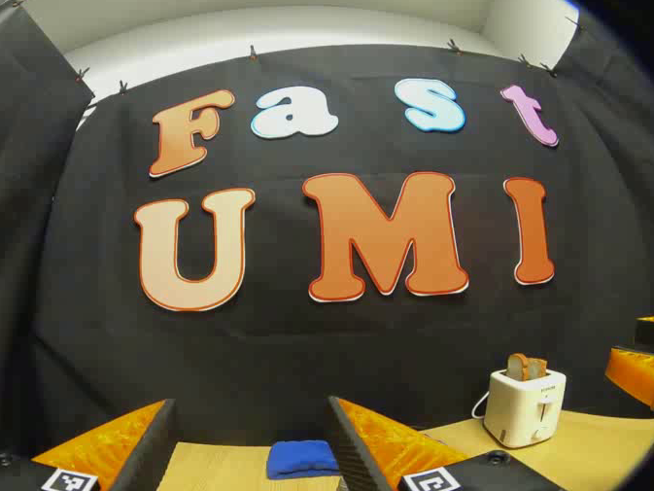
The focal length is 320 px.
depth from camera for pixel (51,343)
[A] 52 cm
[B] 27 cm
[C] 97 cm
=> A
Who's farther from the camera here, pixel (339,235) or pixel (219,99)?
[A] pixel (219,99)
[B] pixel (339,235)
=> A
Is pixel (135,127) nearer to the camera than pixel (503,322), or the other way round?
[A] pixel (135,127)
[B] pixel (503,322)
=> B
